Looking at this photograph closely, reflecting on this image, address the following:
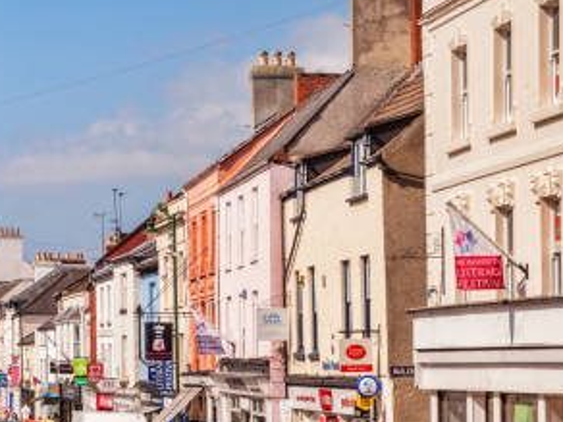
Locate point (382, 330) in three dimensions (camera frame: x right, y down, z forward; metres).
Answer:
(2.20, 2.60, 36.68)

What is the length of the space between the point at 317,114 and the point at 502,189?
18.4 metres

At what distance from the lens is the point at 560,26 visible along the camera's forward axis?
88.2ft

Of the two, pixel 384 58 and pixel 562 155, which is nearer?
pixel 562 155

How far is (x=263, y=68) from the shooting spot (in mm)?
57901

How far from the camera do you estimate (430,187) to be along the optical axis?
3273cm

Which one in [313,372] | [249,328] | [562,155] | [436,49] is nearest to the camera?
[562,155]

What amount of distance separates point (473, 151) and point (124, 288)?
4532 cm

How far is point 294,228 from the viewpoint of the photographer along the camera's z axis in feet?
147

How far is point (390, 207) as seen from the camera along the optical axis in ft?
119

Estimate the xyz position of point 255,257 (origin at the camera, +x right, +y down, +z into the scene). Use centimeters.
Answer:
(-75, 133, 4846)

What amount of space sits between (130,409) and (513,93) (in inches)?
1757

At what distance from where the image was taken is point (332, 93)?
47742 mm

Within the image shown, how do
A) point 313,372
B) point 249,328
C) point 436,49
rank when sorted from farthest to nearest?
point 249,328 > point 313,372 > point 436,49

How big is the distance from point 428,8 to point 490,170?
4.62 metres

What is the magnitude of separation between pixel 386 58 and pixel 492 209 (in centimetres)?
1778

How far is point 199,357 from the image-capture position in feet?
188

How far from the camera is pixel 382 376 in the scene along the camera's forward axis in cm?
3652

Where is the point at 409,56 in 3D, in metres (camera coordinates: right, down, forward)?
(3.44, -4.15, 45.81)

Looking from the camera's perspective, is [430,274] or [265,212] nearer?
[430,274]

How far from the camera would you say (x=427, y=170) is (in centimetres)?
3277

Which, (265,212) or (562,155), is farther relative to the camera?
(265,212)

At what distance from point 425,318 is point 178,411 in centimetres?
2690
